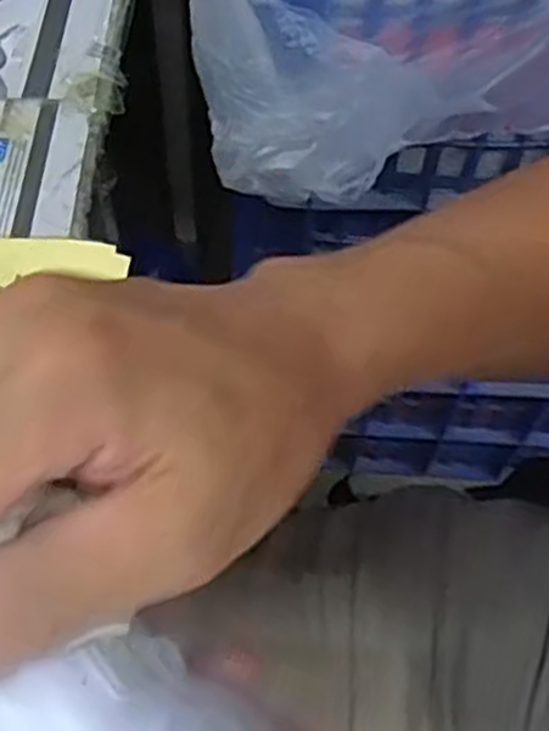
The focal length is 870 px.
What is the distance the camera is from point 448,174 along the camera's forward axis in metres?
0.658

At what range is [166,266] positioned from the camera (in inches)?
35.24

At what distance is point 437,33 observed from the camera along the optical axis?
494mm

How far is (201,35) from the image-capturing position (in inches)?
17.60

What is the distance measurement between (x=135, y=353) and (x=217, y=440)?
1.11 inches

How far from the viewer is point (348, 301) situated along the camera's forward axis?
25.6cm

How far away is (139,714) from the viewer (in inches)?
8.67

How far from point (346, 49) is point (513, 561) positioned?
0.287 m

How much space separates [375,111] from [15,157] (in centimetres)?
18.7

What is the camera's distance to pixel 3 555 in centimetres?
19.8

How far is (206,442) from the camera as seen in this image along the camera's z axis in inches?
8.17

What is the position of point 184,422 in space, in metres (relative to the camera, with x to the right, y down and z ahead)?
(-0.021, 0.013, 0.205)

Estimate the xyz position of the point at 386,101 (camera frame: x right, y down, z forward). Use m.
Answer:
(0.059, -0.139, 0.453)

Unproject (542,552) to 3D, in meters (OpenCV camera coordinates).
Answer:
(0.132, 0.091, 0.487)

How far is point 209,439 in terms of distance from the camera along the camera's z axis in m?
0.208
